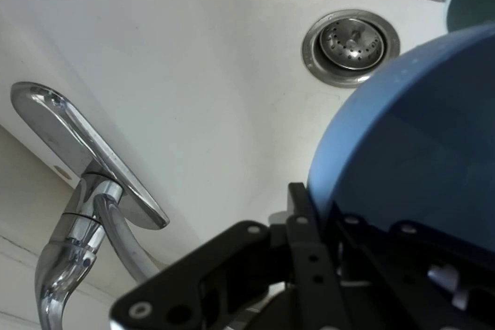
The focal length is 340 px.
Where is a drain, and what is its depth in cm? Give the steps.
Position in the image: (350, 43)
Edge pixels: (311, 73), (383, 19)
Size in pixels = sqrt((383 - 311)**2 + (73 - 19)**2) = 90 px
Physical size ~ 11.3 cm
Depth = focal length * physical size / size in pixels = 340 * 11.3 / 90 = 42.7 cm
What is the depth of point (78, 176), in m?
0.38
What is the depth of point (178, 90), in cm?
40.8
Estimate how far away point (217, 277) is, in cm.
9.8
